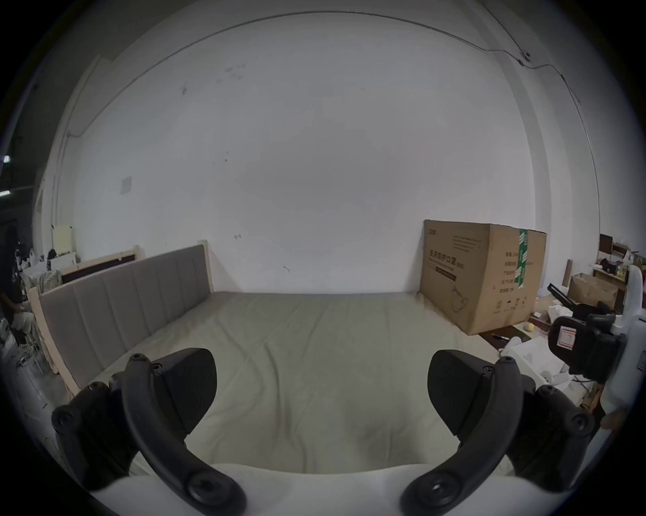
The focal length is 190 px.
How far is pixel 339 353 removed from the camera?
0.648 m

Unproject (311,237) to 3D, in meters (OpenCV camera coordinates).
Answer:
(-0.078, -0.137, 1.211)

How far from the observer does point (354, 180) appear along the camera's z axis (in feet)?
3.718

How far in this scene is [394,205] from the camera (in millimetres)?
1153

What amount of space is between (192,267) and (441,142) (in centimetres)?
189.7

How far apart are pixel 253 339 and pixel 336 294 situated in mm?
643

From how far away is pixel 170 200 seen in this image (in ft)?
3.845

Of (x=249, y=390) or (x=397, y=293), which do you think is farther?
(x=397, y=293)

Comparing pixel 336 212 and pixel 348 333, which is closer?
pixel 348 333

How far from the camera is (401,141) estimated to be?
41.70 inches

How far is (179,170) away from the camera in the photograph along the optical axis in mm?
1127

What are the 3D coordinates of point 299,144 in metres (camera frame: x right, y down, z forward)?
(-0.156, -0.741, 1.094)

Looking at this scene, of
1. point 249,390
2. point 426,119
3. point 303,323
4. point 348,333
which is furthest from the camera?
point 426,119

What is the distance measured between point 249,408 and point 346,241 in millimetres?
1031

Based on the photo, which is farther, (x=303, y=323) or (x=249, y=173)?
(x=249, y=173)

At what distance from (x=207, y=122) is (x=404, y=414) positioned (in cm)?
195.8

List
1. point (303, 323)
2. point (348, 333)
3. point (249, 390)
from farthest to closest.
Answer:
point (303, 323) → point (348, 333) → point (249, 390)

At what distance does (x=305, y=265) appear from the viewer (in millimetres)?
1247

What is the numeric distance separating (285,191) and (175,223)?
0.941 meters

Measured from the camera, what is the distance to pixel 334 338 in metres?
0.747

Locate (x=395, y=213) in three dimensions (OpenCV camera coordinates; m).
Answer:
(0.467, -0.294, 1.162)

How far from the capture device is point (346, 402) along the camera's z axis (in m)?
0.423

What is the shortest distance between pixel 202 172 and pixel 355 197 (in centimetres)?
112.2
